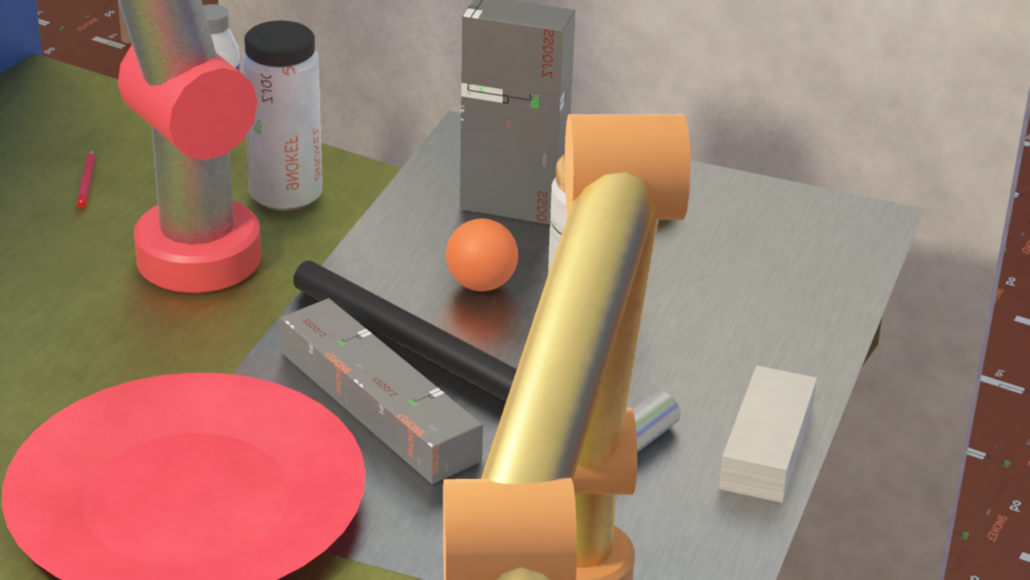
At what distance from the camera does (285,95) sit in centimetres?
169.5

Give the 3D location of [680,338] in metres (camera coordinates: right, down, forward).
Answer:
(0.127, 0.037, 1.623)

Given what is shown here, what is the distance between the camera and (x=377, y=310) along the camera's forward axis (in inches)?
63.09

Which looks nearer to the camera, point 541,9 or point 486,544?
point 486,544

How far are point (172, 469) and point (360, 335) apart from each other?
0.178 meters

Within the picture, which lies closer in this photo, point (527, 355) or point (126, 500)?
point (527, 355)

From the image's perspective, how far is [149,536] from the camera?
4.628ft

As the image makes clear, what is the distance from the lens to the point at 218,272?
1.647 m

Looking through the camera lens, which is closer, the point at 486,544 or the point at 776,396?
the point at 486,544

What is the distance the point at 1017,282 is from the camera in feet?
9.536

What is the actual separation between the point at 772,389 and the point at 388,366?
10.91 inches

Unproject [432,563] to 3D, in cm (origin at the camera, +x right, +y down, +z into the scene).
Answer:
(-5.4, 18.1, 140.1)

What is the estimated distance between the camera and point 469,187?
5.756 feet

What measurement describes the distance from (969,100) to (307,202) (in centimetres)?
59.8

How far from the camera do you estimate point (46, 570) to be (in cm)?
138.6

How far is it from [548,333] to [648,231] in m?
0.087

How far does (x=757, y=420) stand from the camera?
1.491 metres
